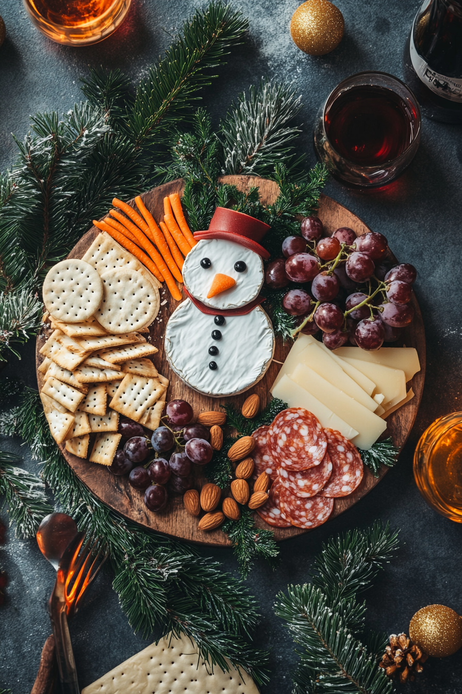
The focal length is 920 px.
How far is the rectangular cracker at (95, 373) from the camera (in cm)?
89.3
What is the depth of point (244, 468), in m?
0.888
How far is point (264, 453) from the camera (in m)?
0.900
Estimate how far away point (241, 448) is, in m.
0.886
